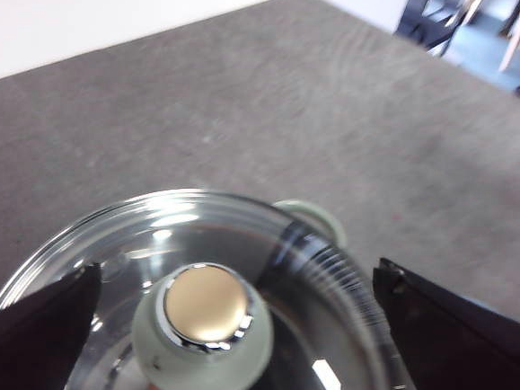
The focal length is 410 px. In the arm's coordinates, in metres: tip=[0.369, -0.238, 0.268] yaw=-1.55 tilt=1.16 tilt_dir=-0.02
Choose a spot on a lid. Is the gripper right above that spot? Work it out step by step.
Lid: pixel (355, 347)
Going straight down, the gripper lands at: (223, 381)
Offset right in the image ≈ 0.093 m
Offset up in the image ≈ 0.050 m
Image right, in the arm's axes = (cos(yaw), sin(yaw)) = (cos(-1.55), sin(-1.55)) = (0.021, -1.000)
Image up, in the arm's axes = (-sin(yaw), cos(yaw)) = (1.000, 0.021)
Move = offset right · image right + offset up · image up = 0.093 · (0.021, -1.000) + 0.050 · (1.000, 0.021) = (0.052, -0.092) m
Target = tip + move = (0.369, -0.238) + (0.052, -0.092) = (0.421, -0.330) m
Distance to move = √(0.052² + (-0.092)²) = 0.106 m
Lined up (within 0.02 m)? 0.106 ≥ 0.02, so no
